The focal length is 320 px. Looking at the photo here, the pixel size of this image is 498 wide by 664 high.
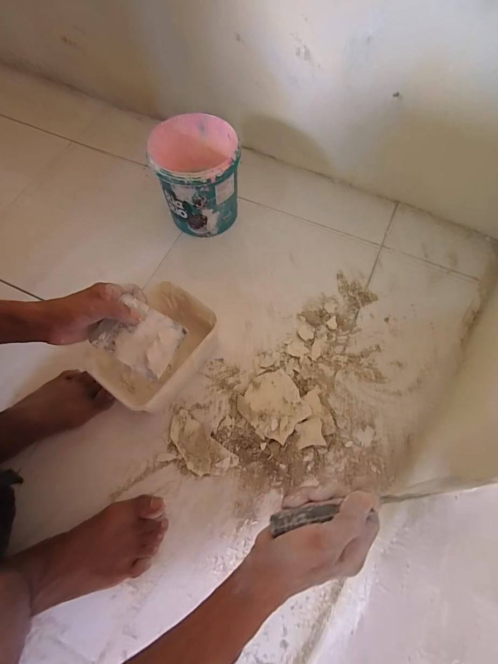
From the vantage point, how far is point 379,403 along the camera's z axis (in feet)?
1.77

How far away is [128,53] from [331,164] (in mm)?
583

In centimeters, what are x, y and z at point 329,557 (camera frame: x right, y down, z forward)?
(6.9, 19.3, 27.2)

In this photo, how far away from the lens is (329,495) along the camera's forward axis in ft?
1.04

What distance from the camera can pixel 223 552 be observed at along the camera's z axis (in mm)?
460

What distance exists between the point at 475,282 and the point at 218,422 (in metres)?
0.57

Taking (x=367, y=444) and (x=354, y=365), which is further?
(x=354, y=365)

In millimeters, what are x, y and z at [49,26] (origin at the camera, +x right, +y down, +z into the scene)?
(-517, -793, 823)

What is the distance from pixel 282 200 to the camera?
74.5 cm

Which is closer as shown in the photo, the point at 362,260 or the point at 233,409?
the point at 233,409

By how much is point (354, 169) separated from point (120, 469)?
0.77 m

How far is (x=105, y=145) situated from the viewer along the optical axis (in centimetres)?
83.7

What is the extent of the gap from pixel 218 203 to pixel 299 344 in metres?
0.31

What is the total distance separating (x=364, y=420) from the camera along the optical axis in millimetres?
530

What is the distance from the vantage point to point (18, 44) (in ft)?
3.02

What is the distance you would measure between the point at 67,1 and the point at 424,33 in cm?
82.8

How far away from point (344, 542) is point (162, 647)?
0.621 ft

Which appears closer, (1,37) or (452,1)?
(452,1)

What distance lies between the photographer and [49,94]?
96.7 cm

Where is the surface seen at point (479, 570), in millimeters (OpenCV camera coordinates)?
(181, 187, 249)

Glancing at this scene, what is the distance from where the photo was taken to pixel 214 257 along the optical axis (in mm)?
740

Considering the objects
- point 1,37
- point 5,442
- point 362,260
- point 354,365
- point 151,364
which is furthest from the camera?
point 1,37

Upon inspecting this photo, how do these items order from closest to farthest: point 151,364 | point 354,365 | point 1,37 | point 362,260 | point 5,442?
1. point 151,364
2. point 5,442
3. point 354,365
4. point 362,260
5. point 1,37
